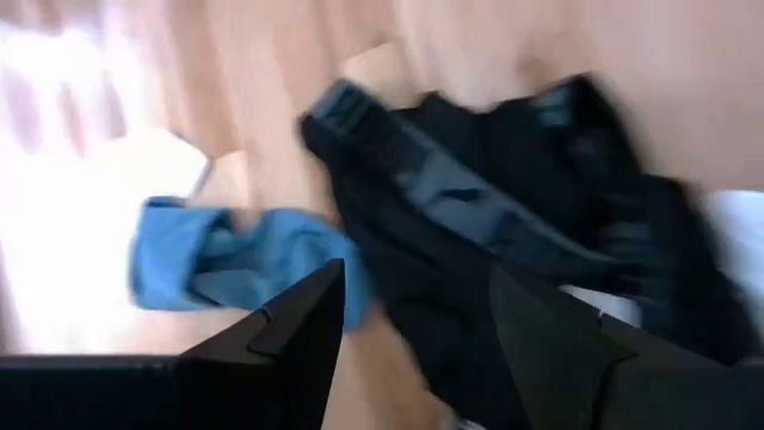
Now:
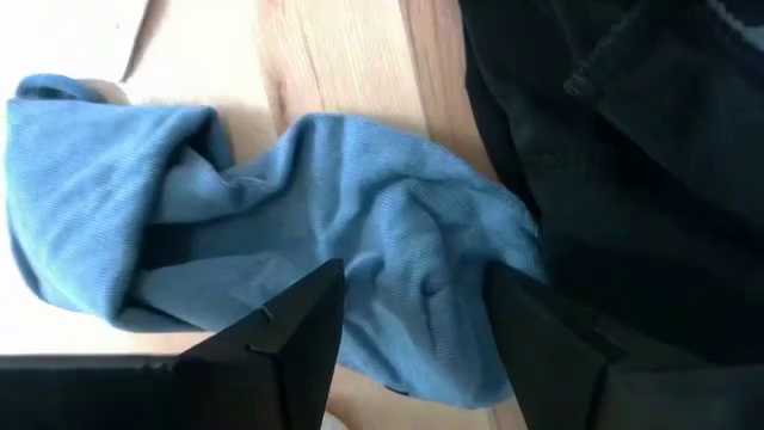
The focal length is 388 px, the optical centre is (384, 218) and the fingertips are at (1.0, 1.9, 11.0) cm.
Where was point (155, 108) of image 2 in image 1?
[207, 209]
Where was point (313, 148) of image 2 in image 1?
[269, 223]
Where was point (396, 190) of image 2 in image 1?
[301, 238]
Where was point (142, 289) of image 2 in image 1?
[194, 283]
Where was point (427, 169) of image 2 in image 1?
[313, 228]
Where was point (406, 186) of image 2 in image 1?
[305, 236]
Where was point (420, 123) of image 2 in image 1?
[309, 210]
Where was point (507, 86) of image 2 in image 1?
[344, 205]
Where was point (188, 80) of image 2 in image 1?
[219, 197]
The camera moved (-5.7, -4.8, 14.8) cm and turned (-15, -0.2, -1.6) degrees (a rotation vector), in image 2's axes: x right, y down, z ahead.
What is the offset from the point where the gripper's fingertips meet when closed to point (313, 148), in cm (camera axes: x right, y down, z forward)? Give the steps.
Same point in image 1: (269, 223)
Lens distortion: small
With the camera's turn undone = (269, 223) rotated by (15, 0.2, 1.6) degrees = (268, 116)
Shift in x = 268 - 313 = -45 px
Pixels from centre = 268 - 384 = -116 px
Depth = (focal length * move right - pixels from centre * move ahead) / shift = (388 * (-5.7) - (-116) * 14.8) / (-45) = (-2211.6 - (-1716.8)) / (-45) = -494.8 / (-45) = 11.0 cm
Right of the camera = (x - centre x) * depth / focal length = (313 - 384) * 11.0 / 388 = -2.0 cm
Down from the camera = (y - centre y) * depth / focal length = (148 - 218) * 11.0 / 388 = -2.0 cm
Offset = (right, down, depth) - fingertips = (-2.0, -2.0, 11.0) - (1.0, 1.9, 11.0) = (-3.0, -3.9, 0.0) cm
If I closed now, would that point be between the fingertips? no
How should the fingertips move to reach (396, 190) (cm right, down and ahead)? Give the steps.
Same point in image 1: (301, 238)
Lens distortion: small
With the camera's turn undone = (301, 238) rotated by (15, 0.2, 1.6) degrees = (302, 133)
Shift in x = 302 - 396 = -94 px
Pixels from centre = 302 - 384 = -82 px
Depth = (focal length * move right - pixels from centre * move ahead) / shift = (388 * (-5.7) - (-82) * 14.8) / (-94) = (-2211.6 - (-1213.6)) / (-94) = -998 / (-94) = 10.6 cm
Right of the camera = (x - centre x) * depth / focal length = (396 - 384) * 10.6 / 388 = 0.3 cm
Down from the camera = (y - centre y) * depth / focal length = (190 - 218) * 10.6 / 388 = -0.8 cm
Offset = (right, down, depth) - fingertips = (0.3, -0.8, 10.6) - (1.0, 1.9, 11.0) = (-0.7, -2.7, -0.4) cm
If I closed now, would that point be between the fingertips? no
